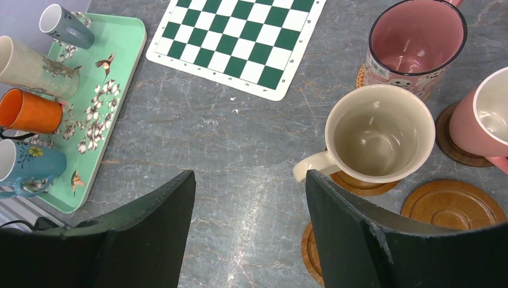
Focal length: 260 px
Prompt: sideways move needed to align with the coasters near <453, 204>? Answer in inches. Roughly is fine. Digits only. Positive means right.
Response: 10

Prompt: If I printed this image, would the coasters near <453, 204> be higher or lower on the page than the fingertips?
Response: lower

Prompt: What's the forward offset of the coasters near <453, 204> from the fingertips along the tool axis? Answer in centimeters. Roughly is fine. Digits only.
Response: 6

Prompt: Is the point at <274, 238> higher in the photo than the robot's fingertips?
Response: no

